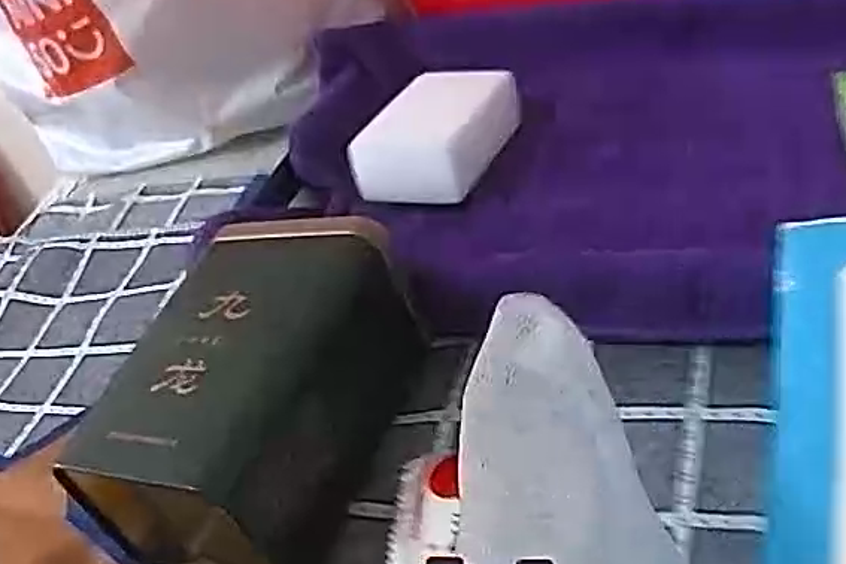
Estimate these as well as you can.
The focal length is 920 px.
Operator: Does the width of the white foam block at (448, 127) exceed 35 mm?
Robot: yes
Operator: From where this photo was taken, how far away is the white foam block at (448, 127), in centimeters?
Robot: I'd say 38.9 cm.
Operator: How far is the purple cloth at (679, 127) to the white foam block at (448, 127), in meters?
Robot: Around 0.105 m, point to point.
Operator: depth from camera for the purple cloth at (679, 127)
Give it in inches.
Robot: The depth is 15.8 in.
